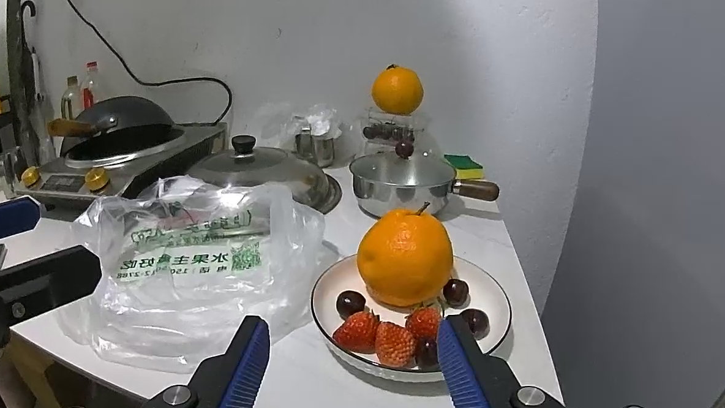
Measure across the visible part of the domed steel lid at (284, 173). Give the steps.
Real span ≈ 24.0 cm
Opposite edges: (212, 155), (340, 188)
Apparent span = √((340 − 212)² + (188 − 155)²) = 132 px
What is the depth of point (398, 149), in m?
0.571
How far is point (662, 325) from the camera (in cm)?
32.0
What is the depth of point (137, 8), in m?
0.788
